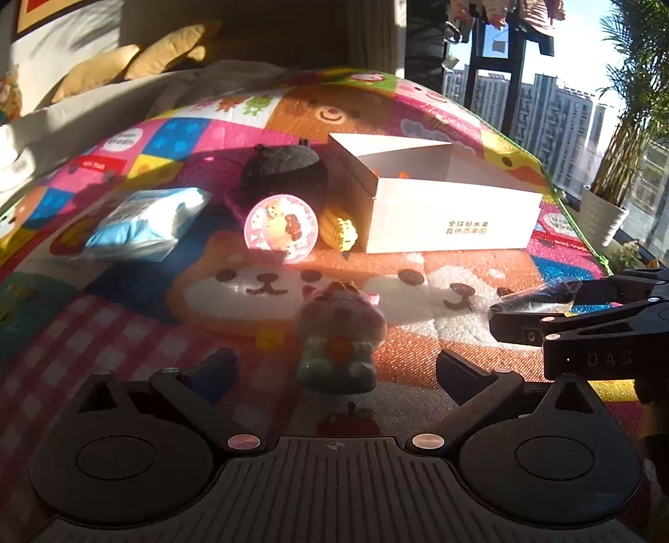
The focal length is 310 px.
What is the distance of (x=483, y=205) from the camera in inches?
10.37

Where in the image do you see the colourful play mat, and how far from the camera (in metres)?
(418, 334), 0.194 metres

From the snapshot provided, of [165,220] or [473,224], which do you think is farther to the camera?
[473,224]

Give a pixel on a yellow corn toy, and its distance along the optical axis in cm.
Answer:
(339, 228), 25.1 cm

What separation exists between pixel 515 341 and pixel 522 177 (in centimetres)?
47.6

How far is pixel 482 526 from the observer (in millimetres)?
35

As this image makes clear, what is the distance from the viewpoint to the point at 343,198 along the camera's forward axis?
12.34 inches

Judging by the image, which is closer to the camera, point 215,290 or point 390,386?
point 390,386

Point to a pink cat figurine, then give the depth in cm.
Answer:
[341, 334], 14.9 cm

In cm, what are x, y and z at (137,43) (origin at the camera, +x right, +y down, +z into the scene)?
(-84.5, -99.7, 84.6)

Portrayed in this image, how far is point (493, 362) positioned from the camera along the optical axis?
0.176m

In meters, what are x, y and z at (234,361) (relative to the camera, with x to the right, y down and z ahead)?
(-0.044, 0.037, 0.127)

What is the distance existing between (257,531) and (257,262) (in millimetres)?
220

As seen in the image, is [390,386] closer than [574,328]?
No

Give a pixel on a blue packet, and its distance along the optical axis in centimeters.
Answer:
(146, 222), 20.3 centimeters

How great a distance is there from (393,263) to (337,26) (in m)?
1.142

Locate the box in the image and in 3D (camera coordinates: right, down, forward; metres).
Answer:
(452, 222), at (0.105, -0.049, 0.265)

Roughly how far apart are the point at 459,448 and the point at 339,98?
0.570m

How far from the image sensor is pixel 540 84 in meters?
1.822

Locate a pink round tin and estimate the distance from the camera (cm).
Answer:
[281,229], 22.9 cm

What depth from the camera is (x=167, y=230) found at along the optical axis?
0.218 meters

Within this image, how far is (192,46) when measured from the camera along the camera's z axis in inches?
32.25

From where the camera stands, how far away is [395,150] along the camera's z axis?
411 mm
